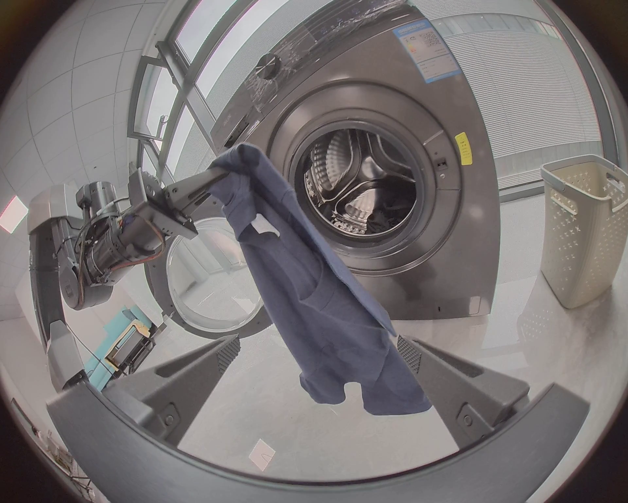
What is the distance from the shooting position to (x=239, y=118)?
330 mm

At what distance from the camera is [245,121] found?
0.33 metres

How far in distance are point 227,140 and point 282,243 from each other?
1.344 feet

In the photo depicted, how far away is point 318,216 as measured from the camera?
503mm

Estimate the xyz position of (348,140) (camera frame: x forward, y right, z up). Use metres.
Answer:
(0.523, 0.118, 0.385)

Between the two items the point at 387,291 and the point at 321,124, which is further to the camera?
the point at 387,291

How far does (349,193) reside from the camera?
0.66 m

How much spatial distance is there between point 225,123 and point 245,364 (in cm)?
97.9

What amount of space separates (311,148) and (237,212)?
0.907 ft

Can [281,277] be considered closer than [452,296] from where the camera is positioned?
Yes

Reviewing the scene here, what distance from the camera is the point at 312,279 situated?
0.19m

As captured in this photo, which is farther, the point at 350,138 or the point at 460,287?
the point at 350,138

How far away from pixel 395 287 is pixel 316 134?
430 mm

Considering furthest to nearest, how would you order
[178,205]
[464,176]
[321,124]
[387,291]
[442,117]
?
1. [387,291]
2. [321,124]
3. [464,176]
4. [442,117]
5. [178,205]

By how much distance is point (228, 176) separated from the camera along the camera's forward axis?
0.16 metres

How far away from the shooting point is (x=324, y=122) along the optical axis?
0.927 ft

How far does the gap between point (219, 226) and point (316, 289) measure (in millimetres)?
330

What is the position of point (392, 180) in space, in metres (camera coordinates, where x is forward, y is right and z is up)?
(0.540, 0.276, 0.247)

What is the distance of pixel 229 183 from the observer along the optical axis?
158mm

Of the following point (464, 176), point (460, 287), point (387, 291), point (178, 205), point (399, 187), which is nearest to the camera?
point (178, 205)

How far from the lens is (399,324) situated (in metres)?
0.52

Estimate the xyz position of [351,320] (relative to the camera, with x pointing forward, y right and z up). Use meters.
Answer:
(0.209, 0.048, -0.091)

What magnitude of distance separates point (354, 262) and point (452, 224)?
0.870 ft
